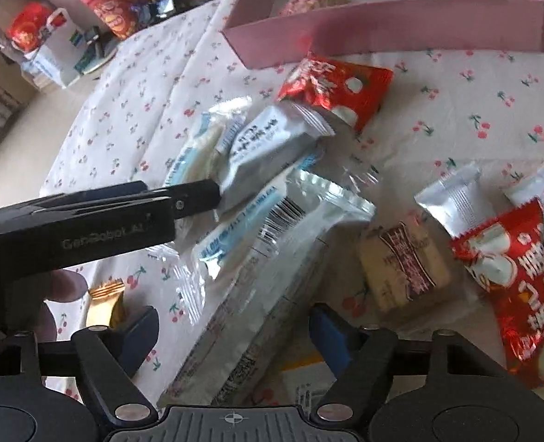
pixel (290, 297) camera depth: 14.3 centimetres.
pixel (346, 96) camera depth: 20.3 centimetres.
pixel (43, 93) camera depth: 176.5 centimetres.
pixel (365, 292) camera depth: 16.0 centimetres.
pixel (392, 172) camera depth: 18.5 centimetres.
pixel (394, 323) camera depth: 14.4 centimetres.
